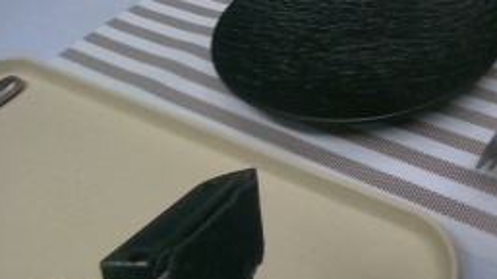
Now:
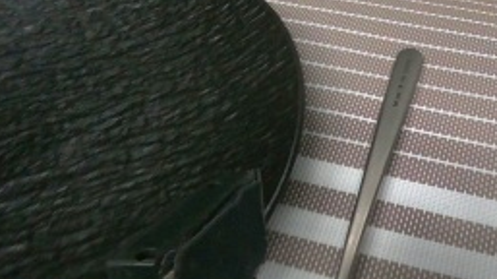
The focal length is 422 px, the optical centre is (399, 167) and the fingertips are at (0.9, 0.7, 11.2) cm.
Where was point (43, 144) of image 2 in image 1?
[355, 34]
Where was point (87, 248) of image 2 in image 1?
[387, 76]
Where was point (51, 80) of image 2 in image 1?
[357, 6]
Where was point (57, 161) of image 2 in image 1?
[362, 41]
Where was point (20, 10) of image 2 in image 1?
out of view
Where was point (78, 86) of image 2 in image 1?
[372, 10]
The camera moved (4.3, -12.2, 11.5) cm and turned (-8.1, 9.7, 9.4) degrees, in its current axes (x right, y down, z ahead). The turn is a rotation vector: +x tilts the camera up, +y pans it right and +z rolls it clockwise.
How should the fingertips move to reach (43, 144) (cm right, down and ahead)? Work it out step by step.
In image 1: (355, 34)
Lens distortion: small
Corrected for the turn = (355, 34) rotated by (8.1, -9.7, -9.4) degrees = (247, -25)
Shift in x = 247 − 43 = 204 px
Pixels from centre = 247 − 399 = -152 px
Depth = (focal length × move right − pixels from centre × move ahead) / shift = (422 × 4.3 − (-152) × 11.5) / 204 = (1814.6 − (-1748)) / 204 = 3562.6 / 204 = 17.5 cm
Right of the camera = (x − centre x) × depth / focal length = (43 − 399) × 17.5 / 422 = -14.8 cm
Down from the camera = (y − centre y) × depth / focal length = (144 − 167) × 17.5 / 422 = -1.0 cm
From the fingertips = (right, down, depth) − fingertips = (-14.8, -1.0, 17.5) − (0.9, 0.7, 11.2) = (-15.7, -1.7, 6.3) cm
Between the fingers? no
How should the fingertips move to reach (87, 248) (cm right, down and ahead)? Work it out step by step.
In image 1: (387, 76)
Lens distortion: small
Corrected for the turn = (387, 76) rotated by (8.1, -9.7, -9.4) degrees = (292, 18)
Shift in y = 18 − 248 = -230 px
Pixels from centre = 18 − 167 = -149 px
Depth = (focal length × move down − pixels from centre × move ahead) / shift = (422 × (-12.2) − (-149) × 11.5) / (-230) = (-5148.4 − (-1713.5)) / (-230) = -3434.9 / (-230) = 14.9 cm
Right of the camera = (x − centre x) × depth / focal length = (87 − 399) × 14.9 / 422 = -11.0 cm
Down from the camera = (y − centre y) × depth / focal length = (248 − 167) × 14.9 / 422 = 2.9 cm
From the fingertips = (right, down, depth) − fingertips = (-11.0, 2.9, 14.9) − (0.9, 0.7, 11.2) = (-11.9, 2.2, 3.7) cm
Between the fingers? no
